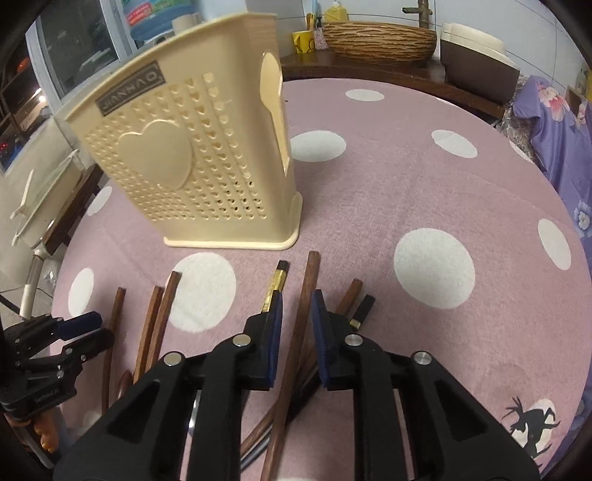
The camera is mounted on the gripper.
Query: Is the camera closer to the spot at column 204, row 170 than to the long brown chopstick located at column 306, row 281?
Result: Yes.
Query: What is the distance between the camera and the spot at column 337, row 66?
Result: 0.500 m.
Query: please estimate depth for the spot at column 114, row 304
Result: 0.162 m.
Query: How far back from the lens is the spot at column 466, row 369?
Result: 0.100 m.
Query: depth from camera for the spot at column 353, row 283
Result: 0.148 m.
